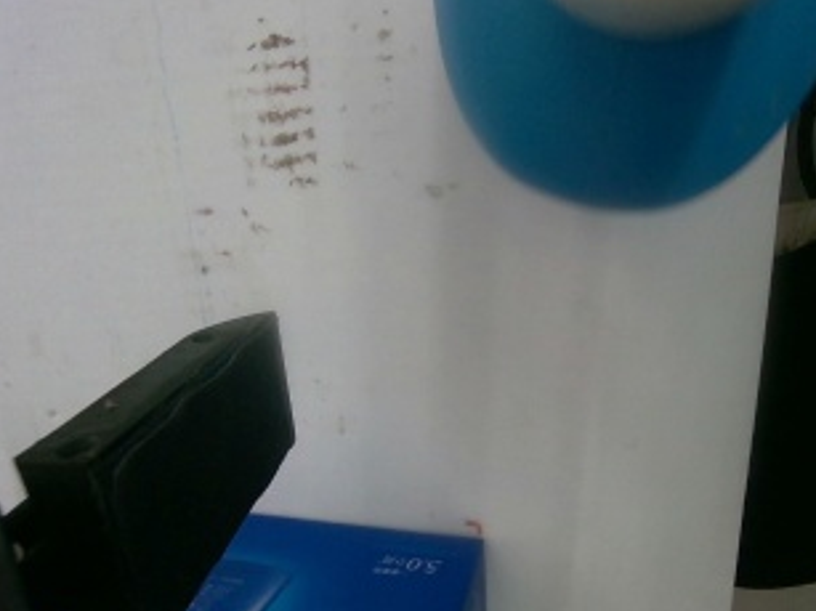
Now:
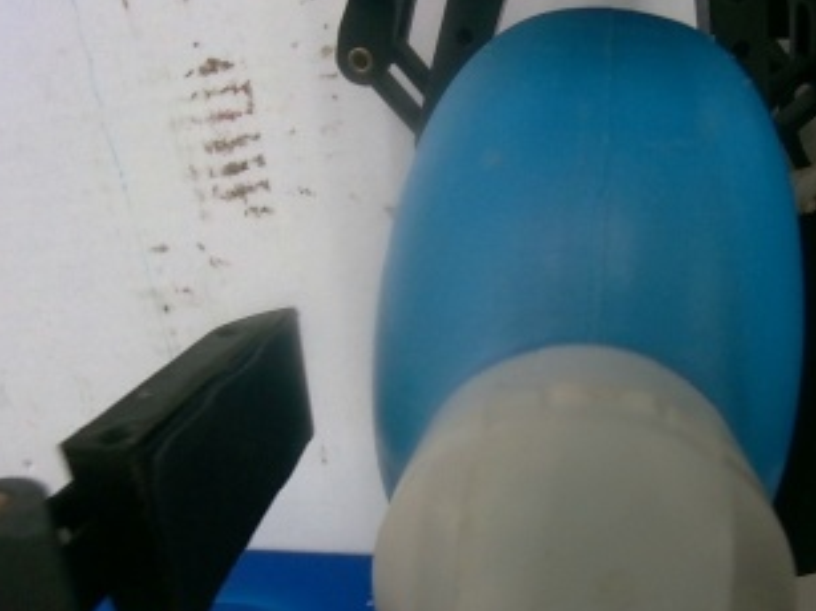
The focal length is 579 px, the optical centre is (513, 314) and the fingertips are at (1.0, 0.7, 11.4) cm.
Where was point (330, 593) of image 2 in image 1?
[339, 559]
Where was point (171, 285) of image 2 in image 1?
[211, 247]
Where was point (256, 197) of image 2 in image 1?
[302, 168]
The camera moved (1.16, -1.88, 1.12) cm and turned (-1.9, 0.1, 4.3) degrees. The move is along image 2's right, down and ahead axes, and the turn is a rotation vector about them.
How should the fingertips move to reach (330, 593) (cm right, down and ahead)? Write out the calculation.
Match in image 1: (339, 559)
Lens distortion: small
Corrected for the turn = (339, 559) rotated by (1.9, -0.1, -4.3) degrees = (358, 549)
Shift in y = 549 − 593 = -44 px
Pixels from centre = 549 − 314 = 235 px
Depth = (focal length × move down − pixels from centre × move ahead) / shift = (579 × (-1.88) − 235 × 1.12) / (-44) = (-1088.52 − 263.2) / (-44) = -1351.72 / (-44) = 30.7 cm
Right of the camera ≈ -9.8 cm
Down from the camera ≈ 15.0 cm
From the fingertips = (right, down, depth) − fingertips = (-9.8, 15.0, 30.7) − (1.0, 0.7, 11.4) = (-10.8, 14.3, 19.3) cm
Between the fingers? no
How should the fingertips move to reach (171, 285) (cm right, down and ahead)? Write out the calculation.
Match in image 1: (211, 247)
Lens distortion: small
Corrected for the turn = (211, 247) rotated by (1.9, -0.1, -4.3) degrees = (204, 250)
Shift in y = 250 − 285 = -35 px
Pixels from centre = 250 − 314 = -64 px
Depth = (focal length × move down − pixels from centre × move ahead) / shift = (579 × (-1.88) − (-64) × 1.12) / (-35) = (-1088.52 − (-71.68)) / (-35) = -1016.84 / (-35) = 29.1 cm
Right of the camera ≈ -17.4 cm
Down from the camera ≈ -1.5 cm
From the fingertips = (right, down, depth) − fingertips = (-17.4, -1.5, 29.1) − (1.0, 0.7, 11.4) = (-18.4, -2.2, 17.7) cm
Between the fingers? no
